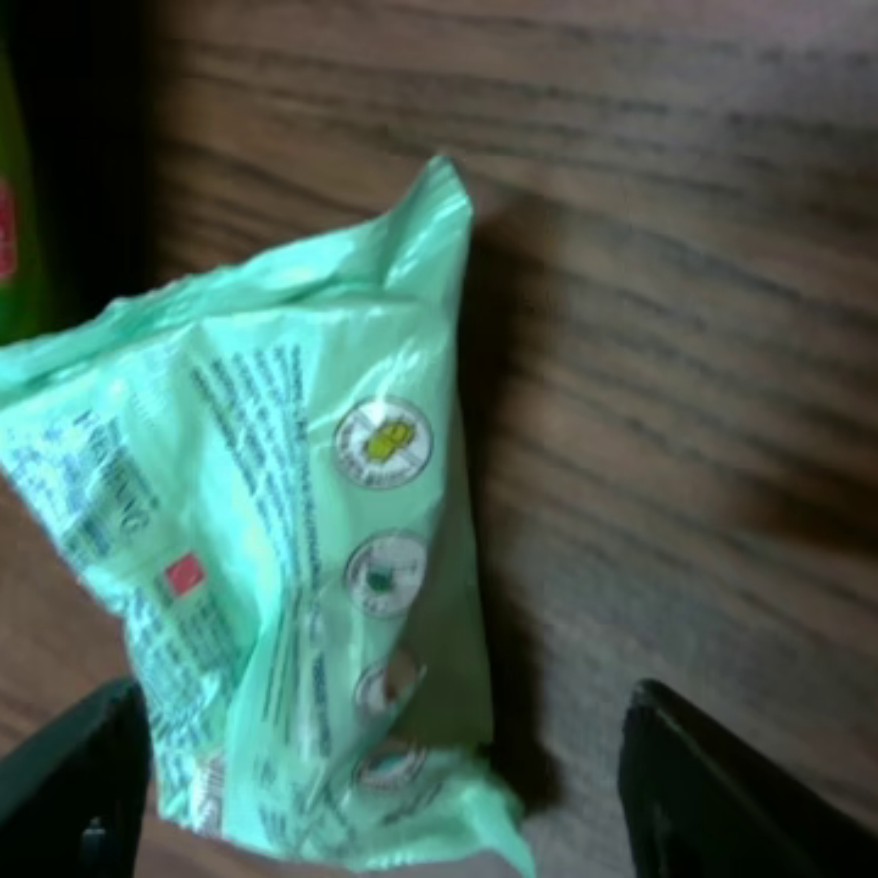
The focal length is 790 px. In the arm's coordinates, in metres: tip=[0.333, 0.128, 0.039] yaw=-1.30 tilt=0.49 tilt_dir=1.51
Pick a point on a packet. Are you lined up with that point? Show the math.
Packet: pixel (223, 430)
Going straight down, the gripper lands at: (510, 565)
Gap right in the image ≈ -0.030 m
Gap up in the image ≈ 0.030 m
Image right, in the arm's axes = (cos(yaw), sin(yaw)) = (cos(-1.30), sin(-1.30)) = (0.267, -0.964)
Image up, in the arm's axes = (-sin(yaw), cos(yaw)) = (0.964, 0.267)
Move = gap right · image right + gap up · image up = -0.030 · (0.267, -0.964) + 0.030 · (0.964, 0.267) = (0.021, 0.037) m
New position = tip + move = (0.333, 0.128) + (0.021, 0.037) = (0.354, 0.165) m
Length of the move = √(0.021² + 0.037²) = 0.043 m
Lined up (within 0.02 m)? 0.043 ≥ 0.02, so no
